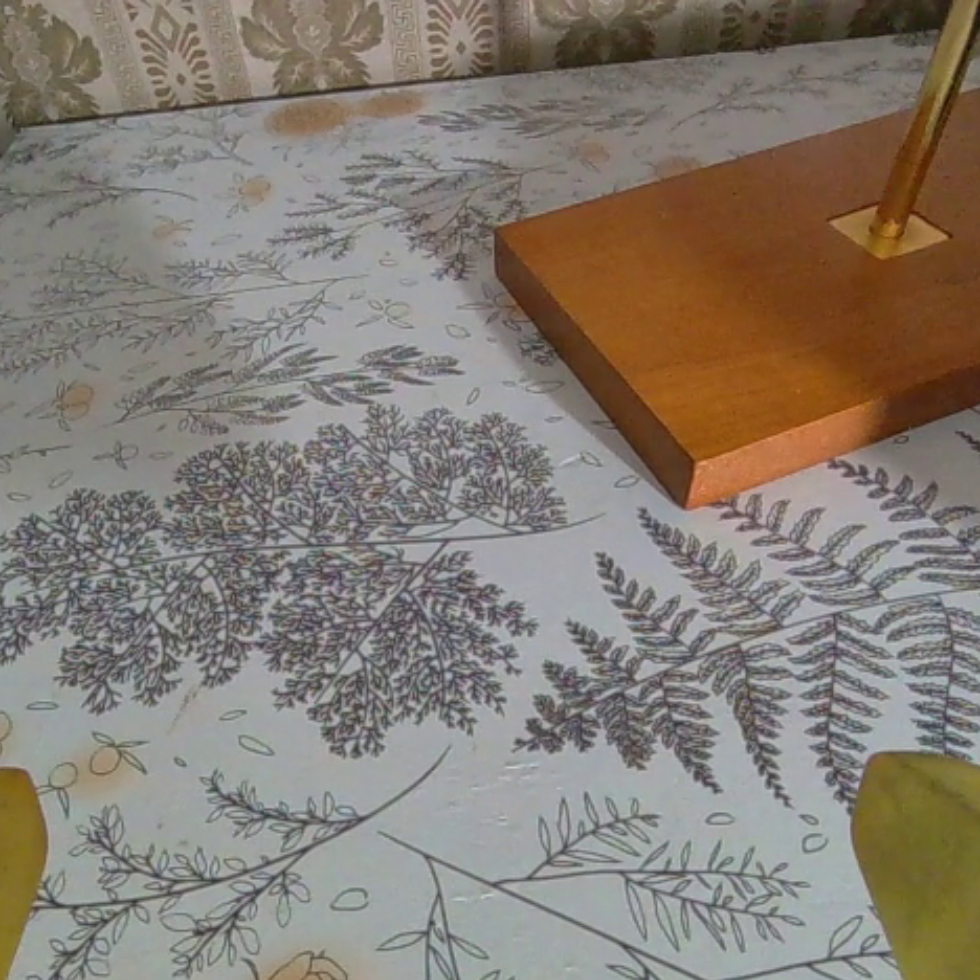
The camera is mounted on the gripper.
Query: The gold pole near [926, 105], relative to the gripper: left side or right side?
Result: right
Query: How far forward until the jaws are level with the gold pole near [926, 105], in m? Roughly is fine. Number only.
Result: 0.17
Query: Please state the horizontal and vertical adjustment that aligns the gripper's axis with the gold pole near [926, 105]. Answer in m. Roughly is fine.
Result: right 0.13 / up 0.07
